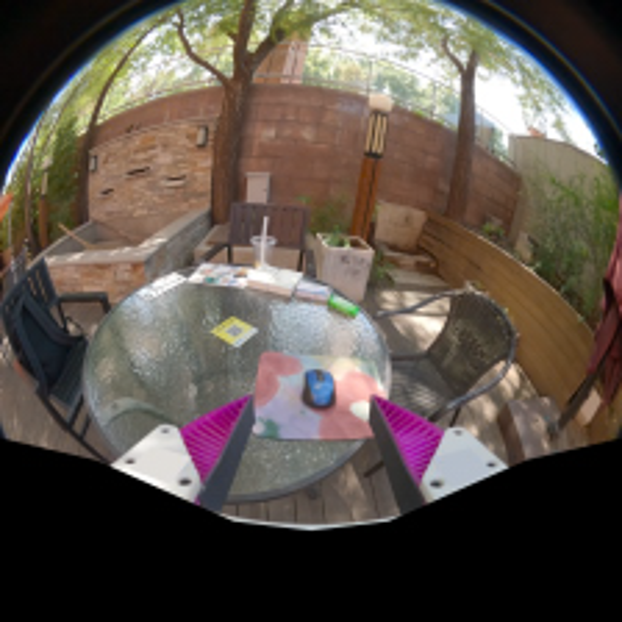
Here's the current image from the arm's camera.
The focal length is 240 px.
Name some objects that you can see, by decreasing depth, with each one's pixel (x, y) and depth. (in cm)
1. white planter: [398, 229]; 351.1 cm
2. white planter: [348, 270]; 202.3 cm
3. wooden lamp post: [379, 143]; 187.1 cm
4. black patio chair: [287, 223]; 140.6 cm
5. black patio chair: [437, 381]; 95.8 cm
6. clear cup with straw: [265, 245]; 80.4 cm
7. white book: [281, 281]; 75.1 cm
8. green object: [337, 304]; 70.4 cm
9. floral mouse pad: [279, 379]; 46.6 cm
10. blue computer mouse: [317, 392]; 41.1 cm

